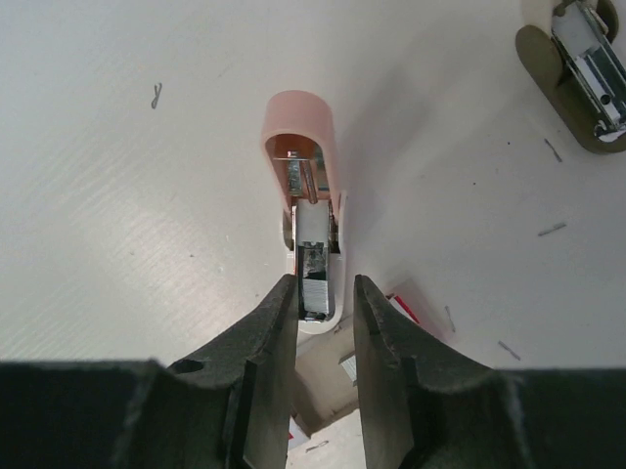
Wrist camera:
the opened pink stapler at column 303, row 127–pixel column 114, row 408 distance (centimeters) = 10
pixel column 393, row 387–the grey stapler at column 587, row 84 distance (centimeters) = 16
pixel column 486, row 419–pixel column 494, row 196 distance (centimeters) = 17
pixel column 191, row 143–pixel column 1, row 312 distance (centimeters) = 14
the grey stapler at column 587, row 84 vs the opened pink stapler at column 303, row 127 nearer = opened pink stapler
